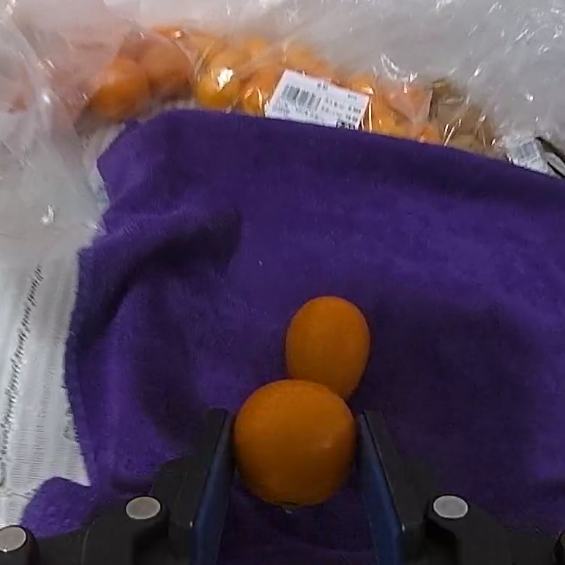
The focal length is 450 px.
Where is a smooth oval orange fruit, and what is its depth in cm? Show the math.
Location: (328, 337)
Opposite edges: (288, 326), (368, 358)
Size in the image = √((368 − 288)² + (358 − 326)²) = 86 px
True size ≈ 3.1 cm
Distance = focal length × true size ÷ size in the image = 450 × 3.1 ÷ 86 = 16.2 cm
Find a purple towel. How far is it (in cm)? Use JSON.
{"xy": [514, 304], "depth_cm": 22.8}
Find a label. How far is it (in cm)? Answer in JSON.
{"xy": [299, 96], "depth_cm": 25.7}
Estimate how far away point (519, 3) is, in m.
0.269
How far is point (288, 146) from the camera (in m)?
0.222
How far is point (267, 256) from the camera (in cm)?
20.9
